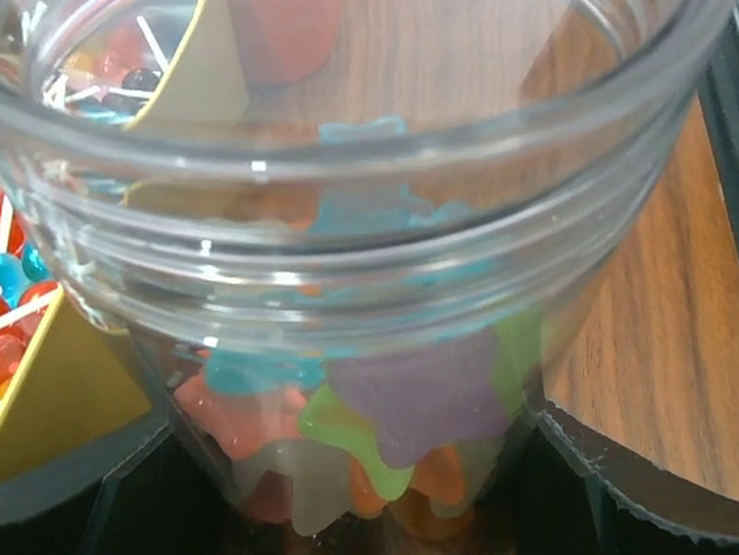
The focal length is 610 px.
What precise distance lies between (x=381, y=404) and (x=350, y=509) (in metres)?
0.019

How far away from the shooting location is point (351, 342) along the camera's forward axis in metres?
0.045

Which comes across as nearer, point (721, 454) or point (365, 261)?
point (365, 261)

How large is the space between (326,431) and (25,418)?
0.079 meters

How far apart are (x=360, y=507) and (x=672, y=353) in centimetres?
12.7

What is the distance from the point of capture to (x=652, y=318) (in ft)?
0.542

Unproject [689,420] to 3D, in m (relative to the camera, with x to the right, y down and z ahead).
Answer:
(0.081, 0.036, 0.147)

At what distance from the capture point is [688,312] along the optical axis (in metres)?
0.166

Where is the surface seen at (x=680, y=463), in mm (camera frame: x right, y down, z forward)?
(75, 45, 140)

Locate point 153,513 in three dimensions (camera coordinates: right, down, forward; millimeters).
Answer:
(-33, 36, 94)

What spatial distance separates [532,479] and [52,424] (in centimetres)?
9.0

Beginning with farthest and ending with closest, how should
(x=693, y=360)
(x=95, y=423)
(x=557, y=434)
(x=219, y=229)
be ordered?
1. (x=693, y=360)
2. (x=95, y=423)
3. (x=557, y=434)
4. (x=219, y=229)

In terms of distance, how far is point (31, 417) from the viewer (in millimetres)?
108

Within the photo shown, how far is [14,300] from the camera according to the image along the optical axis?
161mm

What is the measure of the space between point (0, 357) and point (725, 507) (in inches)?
6.01

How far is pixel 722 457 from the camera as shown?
0.141 m

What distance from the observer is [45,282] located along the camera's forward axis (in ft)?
0.533

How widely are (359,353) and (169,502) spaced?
0.233ft

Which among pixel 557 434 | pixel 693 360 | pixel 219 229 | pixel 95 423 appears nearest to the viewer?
pixel 219 229

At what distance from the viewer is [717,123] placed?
243mm

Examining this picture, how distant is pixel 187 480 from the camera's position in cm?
10.9

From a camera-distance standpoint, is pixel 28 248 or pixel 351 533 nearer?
pixel 351 533
